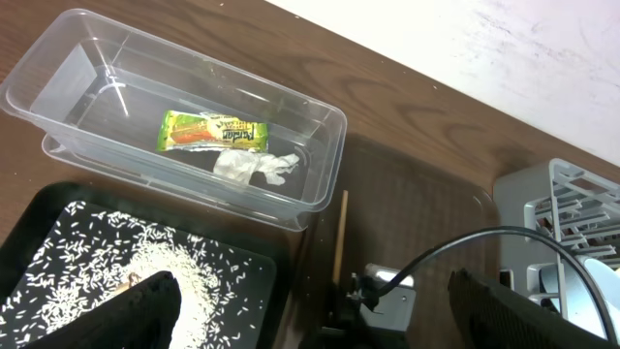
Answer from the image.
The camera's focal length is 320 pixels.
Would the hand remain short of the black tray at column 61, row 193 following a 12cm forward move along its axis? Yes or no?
yes

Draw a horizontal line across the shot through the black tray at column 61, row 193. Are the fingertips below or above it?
below

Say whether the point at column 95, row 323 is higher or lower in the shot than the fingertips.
lower

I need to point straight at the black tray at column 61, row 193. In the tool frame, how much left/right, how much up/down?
27.8cm left and 9.8cm down

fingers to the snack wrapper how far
roughly 35.3cm

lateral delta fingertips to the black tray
27.8cm left

